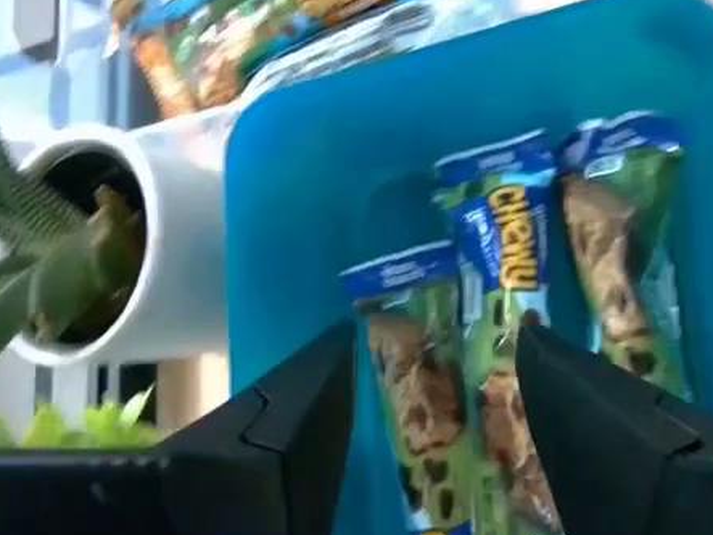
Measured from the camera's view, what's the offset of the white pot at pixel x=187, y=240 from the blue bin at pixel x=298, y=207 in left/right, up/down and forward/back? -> left by 3 cm, down by 1 cm, back by 2 cm
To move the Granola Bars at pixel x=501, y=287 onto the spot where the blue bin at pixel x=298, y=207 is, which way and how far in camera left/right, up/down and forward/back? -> left by 7 cm, up by 3 cm, forward by 2 cm
